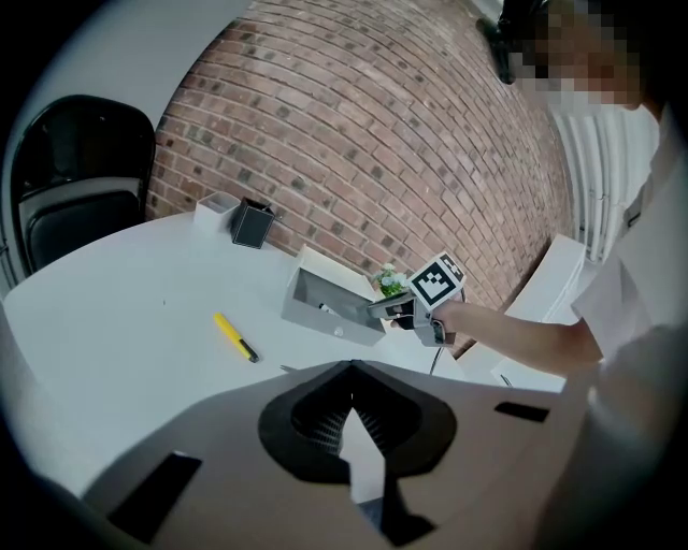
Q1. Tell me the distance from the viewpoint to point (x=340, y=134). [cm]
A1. Roughly 41.6 centimeters from the viewpoint.

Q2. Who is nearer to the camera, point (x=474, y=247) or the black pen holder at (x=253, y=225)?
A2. The black pen holder at (x=253, y=225), by the look of it.

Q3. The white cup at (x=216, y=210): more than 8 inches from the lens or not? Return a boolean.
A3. true

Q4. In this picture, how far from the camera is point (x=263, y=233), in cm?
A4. I'd say 44.0 centimeters.

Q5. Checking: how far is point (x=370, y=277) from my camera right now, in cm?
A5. Its depth is about 67.2 centimeters.

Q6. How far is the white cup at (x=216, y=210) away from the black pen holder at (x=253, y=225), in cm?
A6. Straight line: 13.6 centimeters.

